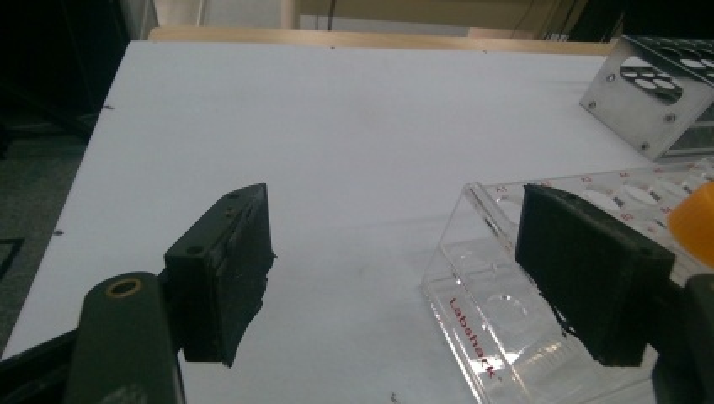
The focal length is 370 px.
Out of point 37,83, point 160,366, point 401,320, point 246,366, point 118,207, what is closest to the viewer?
point 160,366

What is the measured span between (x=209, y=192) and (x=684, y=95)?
14.84 inches

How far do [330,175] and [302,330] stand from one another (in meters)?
0.114

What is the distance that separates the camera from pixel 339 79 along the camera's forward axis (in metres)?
0.356

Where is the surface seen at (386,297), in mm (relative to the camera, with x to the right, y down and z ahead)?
(16, 49, 190)

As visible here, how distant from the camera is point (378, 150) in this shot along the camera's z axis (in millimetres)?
282

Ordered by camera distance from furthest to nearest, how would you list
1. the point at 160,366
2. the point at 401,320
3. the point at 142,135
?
1. the point at 142,135
2. the point at 401,320
3. the point at 160,366

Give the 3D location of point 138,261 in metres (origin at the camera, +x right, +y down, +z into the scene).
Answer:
(-0.111, 0.030, 0.185)

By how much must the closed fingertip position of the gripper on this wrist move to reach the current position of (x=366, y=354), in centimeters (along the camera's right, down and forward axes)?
(-0.5, 6.8, 5.6)

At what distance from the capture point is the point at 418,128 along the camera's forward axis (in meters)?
0.313

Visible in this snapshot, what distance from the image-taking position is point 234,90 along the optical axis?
0.316m

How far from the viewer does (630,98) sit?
339 mm

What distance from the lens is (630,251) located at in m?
0.067

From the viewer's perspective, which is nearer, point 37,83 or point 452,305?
point 452,305

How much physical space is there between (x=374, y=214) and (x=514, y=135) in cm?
17.6

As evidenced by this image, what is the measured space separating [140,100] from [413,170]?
0.724ft

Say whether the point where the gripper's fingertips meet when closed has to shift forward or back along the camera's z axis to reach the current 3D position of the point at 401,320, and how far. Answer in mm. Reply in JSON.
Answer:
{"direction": "forward", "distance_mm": 70}

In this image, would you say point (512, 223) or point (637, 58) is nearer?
point (512, 223)

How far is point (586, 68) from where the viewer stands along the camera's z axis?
0.473 metres

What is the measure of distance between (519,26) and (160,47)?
1738mm

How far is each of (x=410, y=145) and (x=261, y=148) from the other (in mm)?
115

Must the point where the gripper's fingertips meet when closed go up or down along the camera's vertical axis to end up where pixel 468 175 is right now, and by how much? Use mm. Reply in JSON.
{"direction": "up", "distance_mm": 22}

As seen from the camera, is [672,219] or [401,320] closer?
[672,219]

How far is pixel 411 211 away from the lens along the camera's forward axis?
0.239 meters

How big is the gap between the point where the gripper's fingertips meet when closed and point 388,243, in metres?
0.107

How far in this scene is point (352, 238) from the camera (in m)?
0.215

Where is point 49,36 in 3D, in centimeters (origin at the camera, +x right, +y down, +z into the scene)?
(-87.5, -47.4, 103.6)
